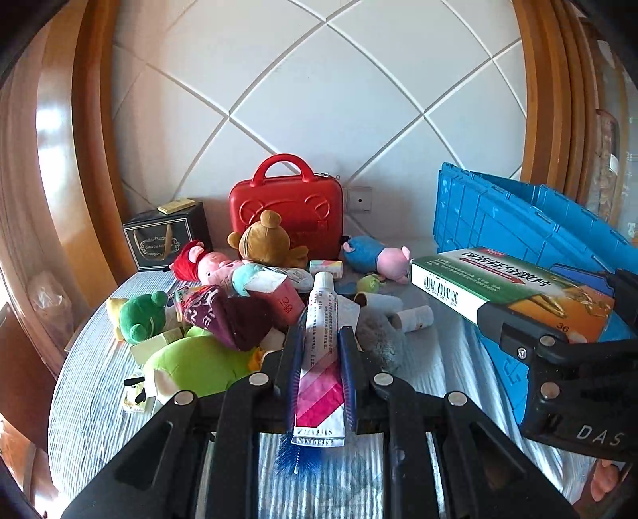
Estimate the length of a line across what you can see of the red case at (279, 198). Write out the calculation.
Physical size ≈ 28.8 cm
Opposite edges: (236, 183), (343, 222)
Size in the image = √((343 − 236)² + (222 − 183)²) = 114 px
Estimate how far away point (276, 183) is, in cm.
55.6
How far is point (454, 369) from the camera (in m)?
0.363
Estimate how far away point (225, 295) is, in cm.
33.2
